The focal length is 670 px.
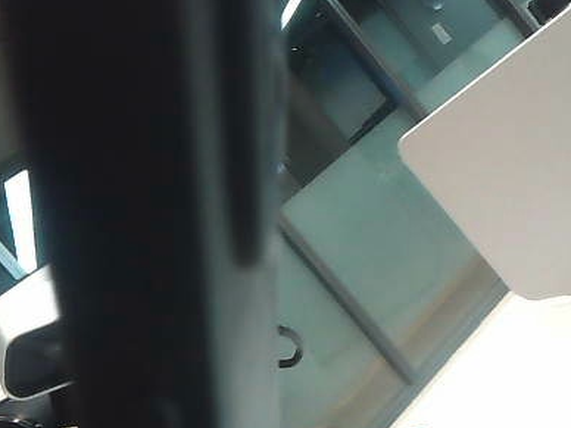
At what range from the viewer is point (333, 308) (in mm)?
3289

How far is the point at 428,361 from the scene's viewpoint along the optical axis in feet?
10.86

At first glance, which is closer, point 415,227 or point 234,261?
point 234,261

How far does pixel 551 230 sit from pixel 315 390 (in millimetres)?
2425

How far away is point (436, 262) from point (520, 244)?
252.0cm

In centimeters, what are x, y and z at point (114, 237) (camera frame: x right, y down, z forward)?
(-1.5, 0.2, 5.8)

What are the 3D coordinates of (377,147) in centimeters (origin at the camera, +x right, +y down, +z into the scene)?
(48.7, -34.9, 355.4)

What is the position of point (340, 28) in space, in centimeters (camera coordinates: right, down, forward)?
(29.8, -99.6, 367.1)

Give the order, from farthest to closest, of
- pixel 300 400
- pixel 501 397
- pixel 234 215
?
pixel 300 400 > pixel 501 397 > pixel 234 215

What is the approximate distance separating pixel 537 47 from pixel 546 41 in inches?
0.58

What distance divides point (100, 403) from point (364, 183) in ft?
11.35

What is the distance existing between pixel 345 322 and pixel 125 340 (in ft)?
10.76

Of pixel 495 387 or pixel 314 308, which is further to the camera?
pixel 314 308

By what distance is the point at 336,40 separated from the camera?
3.66 metres

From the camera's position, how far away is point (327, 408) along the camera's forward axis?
3164 mm

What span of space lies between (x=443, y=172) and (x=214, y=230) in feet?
3.20

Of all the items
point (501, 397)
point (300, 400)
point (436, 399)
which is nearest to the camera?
point (501, 397)

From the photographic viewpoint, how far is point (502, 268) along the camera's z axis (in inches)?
41.00

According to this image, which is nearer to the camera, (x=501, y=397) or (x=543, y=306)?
(x=501, y=397)

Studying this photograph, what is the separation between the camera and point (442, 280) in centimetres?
343.1

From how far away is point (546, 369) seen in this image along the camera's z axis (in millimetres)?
830

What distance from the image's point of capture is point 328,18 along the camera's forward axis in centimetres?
367.3

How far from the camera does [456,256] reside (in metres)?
3.48
